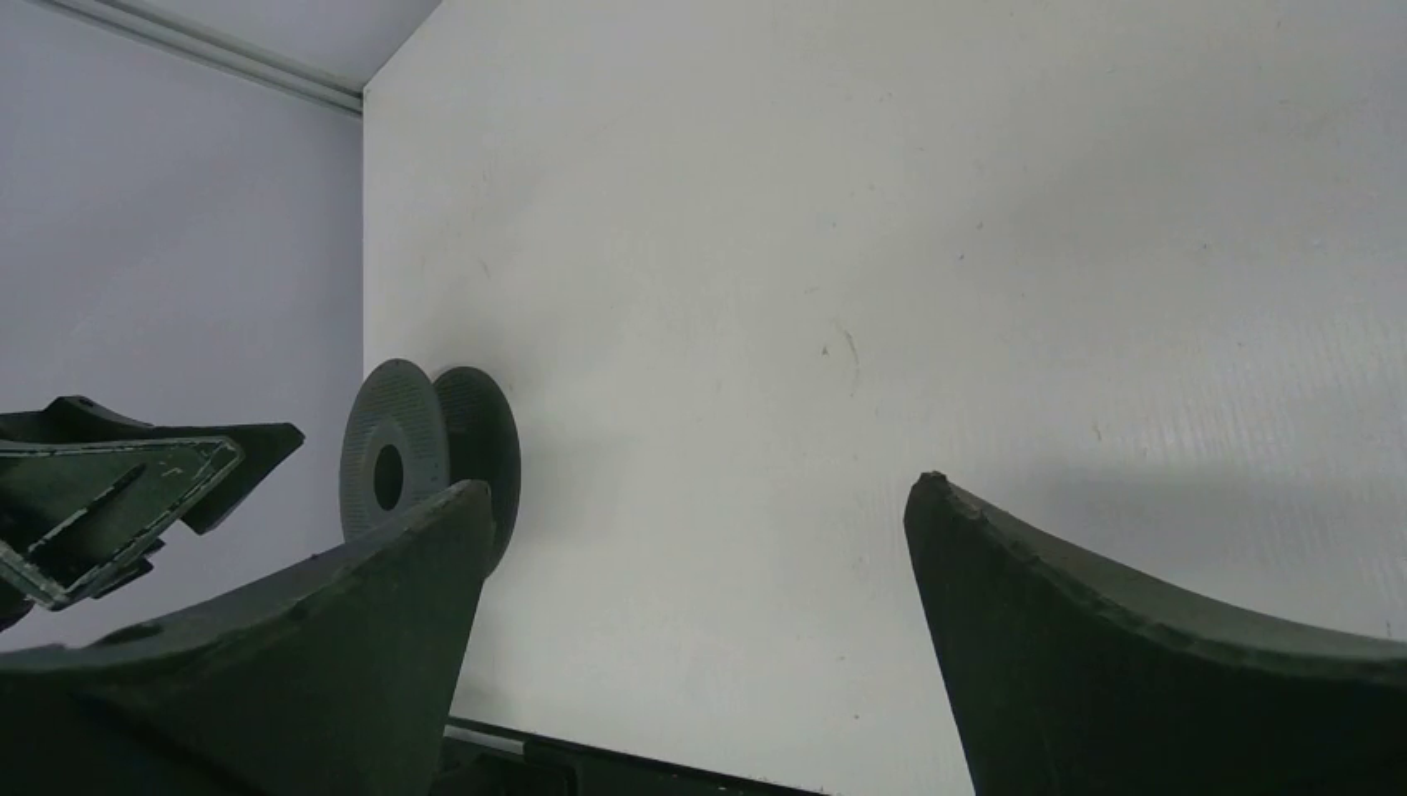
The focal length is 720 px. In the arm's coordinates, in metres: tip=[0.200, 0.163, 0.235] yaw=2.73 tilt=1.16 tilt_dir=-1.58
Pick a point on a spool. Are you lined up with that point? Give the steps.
Spool: at (432, 431)
Going straight down, the gripper lands at: (1037, 477)
Gap right in the picture ≈ -0.415 m
Gap up in the picture ≈ 0.037 m
Picture right, in the arm's axes = (cos(yaw), sin(yaw)) = (cos(2.73), sin(2.73)) = (-0.916, 0.400)
Picture up, in the arm's axes = (-sin(yaw), cos(yaw)) = (-0.400, -0.916)
Move = gap right × picture right + gap up × picture up = -0.415 × (-0.916, 0.400) + 0.037 × (-0.400, -0.916) = (0.365, -0.200) m
New position = tip + move = (0.200, 0.163) + (0.365, -0.200) = (0.565, -0.037) m
Distance to move = √(0.365² + (-0.200)²) = 0.416 m
Lined up (within 0.02 m)? 0.416 ≥ 0.02, so no
